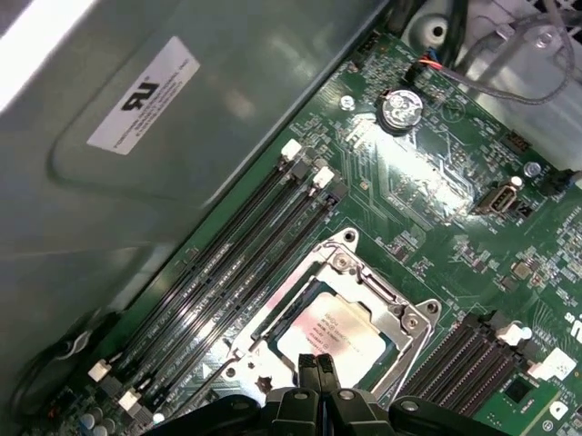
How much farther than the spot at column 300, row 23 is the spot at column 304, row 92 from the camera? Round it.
0.06 m

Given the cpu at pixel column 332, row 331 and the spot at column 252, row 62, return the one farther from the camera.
the cpu at pixel column 332, row 331

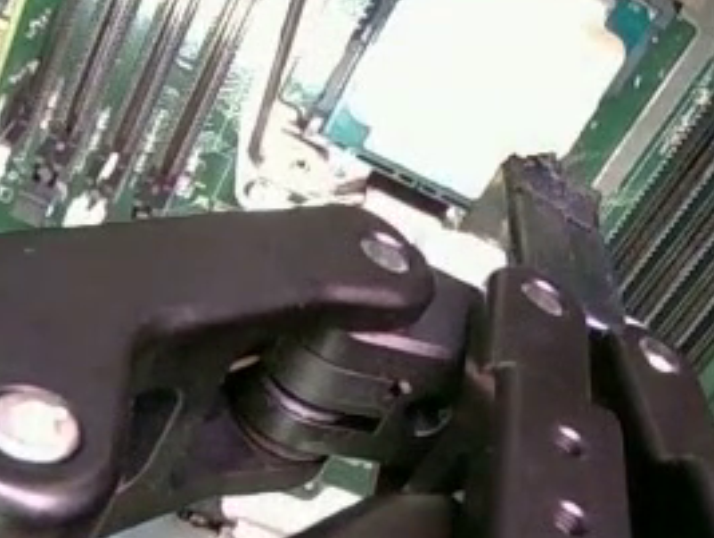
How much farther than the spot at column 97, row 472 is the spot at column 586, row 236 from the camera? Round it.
0.08 m

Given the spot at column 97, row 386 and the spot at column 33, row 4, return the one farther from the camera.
the spot at column 33, row 4

